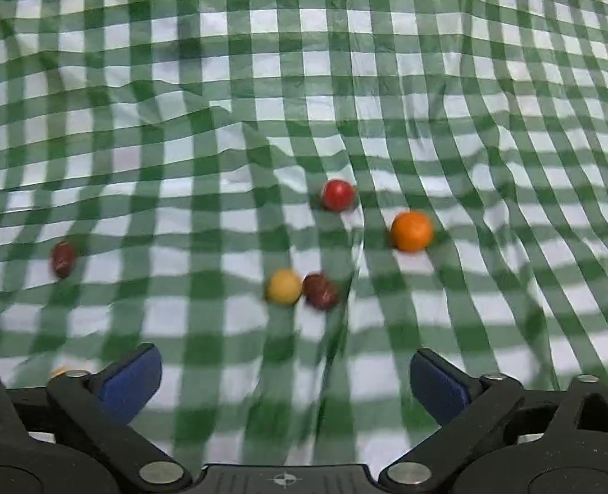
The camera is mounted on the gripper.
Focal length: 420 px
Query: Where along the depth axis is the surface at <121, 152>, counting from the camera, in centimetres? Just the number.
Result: 44.4
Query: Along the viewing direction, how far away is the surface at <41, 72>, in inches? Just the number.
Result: 16.3
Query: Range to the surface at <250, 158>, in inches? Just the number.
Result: 17.2
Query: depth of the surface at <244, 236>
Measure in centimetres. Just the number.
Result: 36.8
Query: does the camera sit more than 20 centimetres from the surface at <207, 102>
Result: yes
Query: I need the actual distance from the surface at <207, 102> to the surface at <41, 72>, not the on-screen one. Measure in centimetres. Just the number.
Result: 22.2
